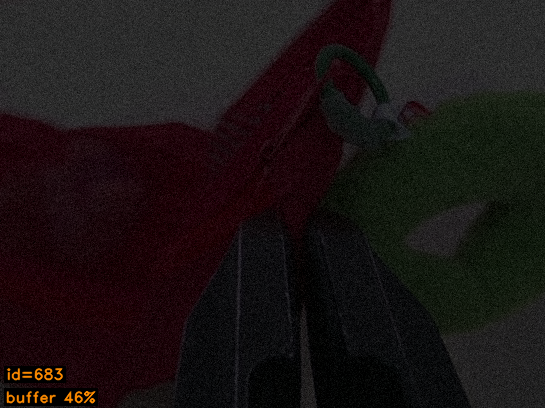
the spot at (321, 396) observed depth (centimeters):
6.9
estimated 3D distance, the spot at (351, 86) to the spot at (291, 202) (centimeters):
3.2
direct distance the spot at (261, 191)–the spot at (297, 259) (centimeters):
3.0
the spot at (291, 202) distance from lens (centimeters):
9.0
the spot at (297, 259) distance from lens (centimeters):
8.3
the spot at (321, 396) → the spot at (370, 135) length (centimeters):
5.1
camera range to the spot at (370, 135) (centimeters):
9.5
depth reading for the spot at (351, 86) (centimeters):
10.4
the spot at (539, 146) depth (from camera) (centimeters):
10.3
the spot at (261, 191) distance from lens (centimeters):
11.0
